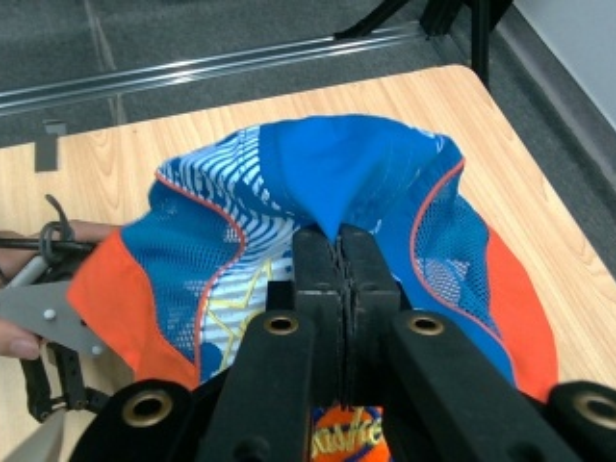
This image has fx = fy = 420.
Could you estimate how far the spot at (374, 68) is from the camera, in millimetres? That's 1434 millimetres.
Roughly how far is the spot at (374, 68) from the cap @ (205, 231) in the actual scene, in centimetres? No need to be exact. Roughly 143 centimetres in a straight line.
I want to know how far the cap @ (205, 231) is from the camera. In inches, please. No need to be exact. Approximately 6 inches.
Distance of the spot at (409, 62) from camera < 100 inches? Yes.
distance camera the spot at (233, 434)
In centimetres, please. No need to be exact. 5 centimetres, roughly.
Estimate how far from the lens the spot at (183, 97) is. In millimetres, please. Looks like 1269 millimetres.
